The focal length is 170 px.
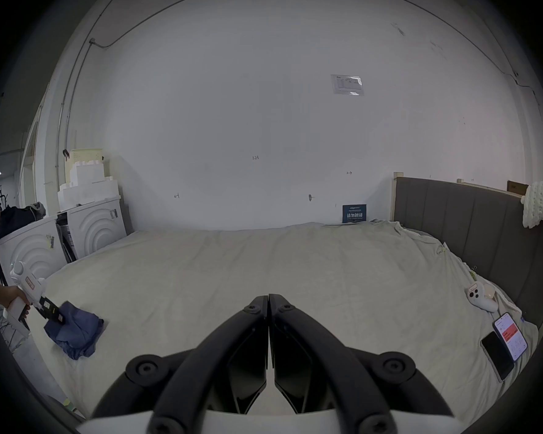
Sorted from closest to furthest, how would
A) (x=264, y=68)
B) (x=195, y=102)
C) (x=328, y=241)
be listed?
(x=328, y=241), (x=264, y=68), (x=195, y=102)

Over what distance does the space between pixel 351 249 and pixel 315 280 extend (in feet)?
0.870

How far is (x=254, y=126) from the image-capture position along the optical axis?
1041 millimetres

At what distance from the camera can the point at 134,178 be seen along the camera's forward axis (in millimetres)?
1213

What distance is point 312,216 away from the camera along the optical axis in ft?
3.756

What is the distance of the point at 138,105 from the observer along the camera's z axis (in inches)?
40.84

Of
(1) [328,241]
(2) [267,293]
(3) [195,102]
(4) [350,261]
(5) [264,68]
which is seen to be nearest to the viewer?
(2) [267,293]

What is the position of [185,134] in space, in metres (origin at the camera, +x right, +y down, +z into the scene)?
(-0.625, -0.607, 1.087)

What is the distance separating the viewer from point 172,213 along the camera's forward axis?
124.1cm

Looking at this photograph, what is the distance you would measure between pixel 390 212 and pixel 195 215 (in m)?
1.433

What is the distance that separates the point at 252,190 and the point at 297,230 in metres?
0.399

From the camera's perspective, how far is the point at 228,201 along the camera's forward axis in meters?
1.175

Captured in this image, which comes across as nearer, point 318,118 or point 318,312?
point 318,312

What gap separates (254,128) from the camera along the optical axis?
104.4 cm

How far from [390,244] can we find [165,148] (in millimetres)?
1572

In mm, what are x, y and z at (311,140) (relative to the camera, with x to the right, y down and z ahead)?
(258, -491, 1032)

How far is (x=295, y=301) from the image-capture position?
43.3cm

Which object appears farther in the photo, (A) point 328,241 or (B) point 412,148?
(B) point 412,148

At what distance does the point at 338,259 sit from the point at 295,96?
1.021m

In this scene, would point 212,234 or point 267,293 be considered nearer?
point 267,293

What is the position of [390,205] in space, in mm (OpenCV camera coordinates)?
(855, -85, 1068)

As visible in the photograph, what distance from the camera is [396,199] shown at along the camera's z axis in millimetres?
939

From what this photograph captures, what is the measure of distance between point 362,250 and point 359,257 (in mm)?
70
